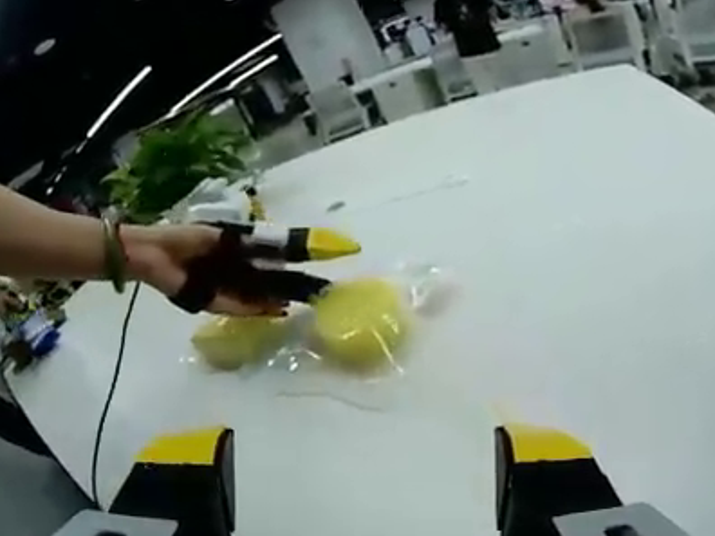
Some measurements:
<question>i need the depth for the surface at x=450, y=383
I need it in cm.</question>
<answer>Approximately 26.3 cm.</answer>
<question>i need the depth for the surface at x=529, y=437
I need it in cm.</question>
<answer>Approximately 9.0 cm.</answer>
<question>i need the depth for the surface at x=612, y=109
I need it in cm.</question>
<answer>Approximately 53.4 cm.</answer>
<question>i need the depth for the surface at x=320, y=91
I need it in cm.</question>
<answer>Approximately 336.5 cm.</answer>
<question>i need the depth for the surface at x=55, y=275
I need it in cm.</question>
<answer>Approximately 27.3 cm.</answer>
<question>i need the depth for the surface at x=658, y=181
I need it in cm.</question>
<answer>Approximately 32.2 cm.</answer>
